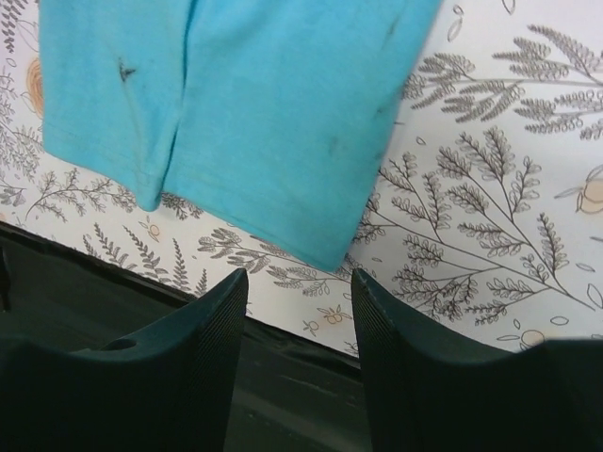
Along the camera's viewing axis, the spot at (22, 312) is 13.7 in out.
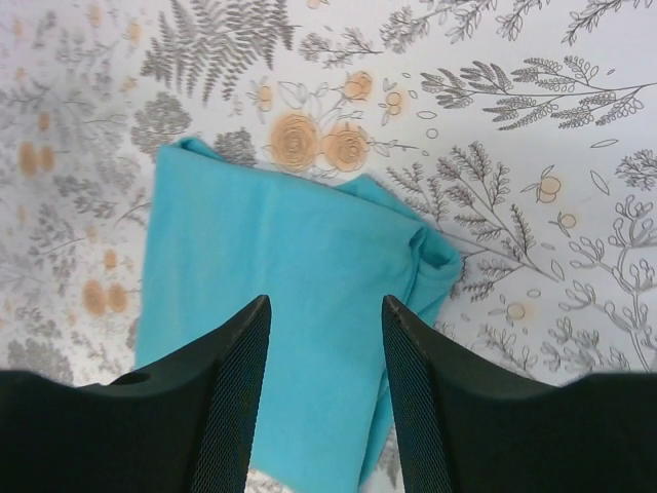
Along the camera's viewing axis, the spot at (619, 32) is 7.3 in out.
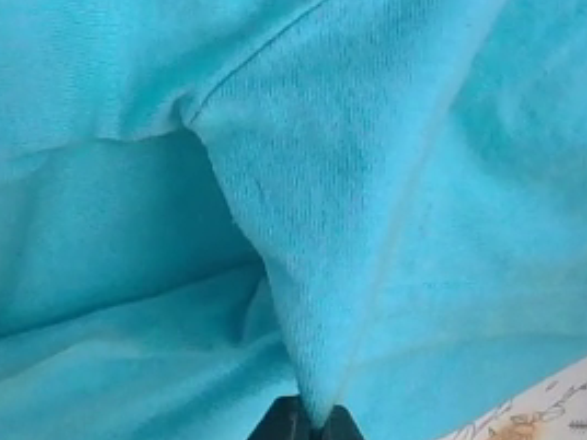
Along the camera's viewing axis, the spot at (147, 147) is 6.2 in out.
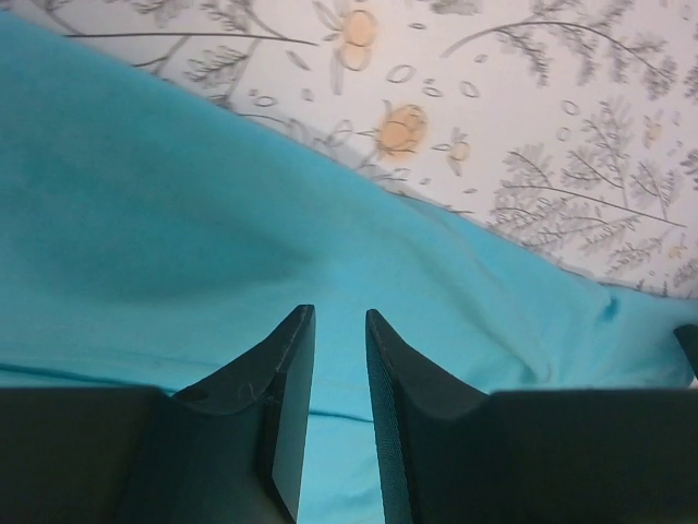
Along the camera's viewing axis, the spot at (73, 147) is 4.7 in out.
